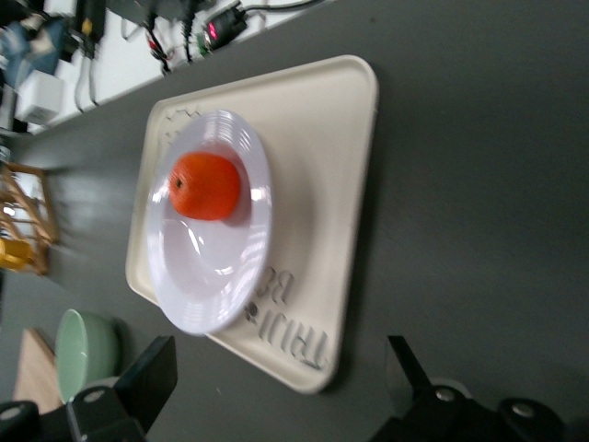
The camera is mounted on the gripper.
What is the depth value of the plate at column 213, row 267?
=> about 0.387 m
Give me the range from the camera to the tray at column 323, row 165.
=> about 0.297 m
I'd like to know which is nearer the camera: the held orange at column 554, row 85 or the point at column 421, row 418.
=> no held orange visible
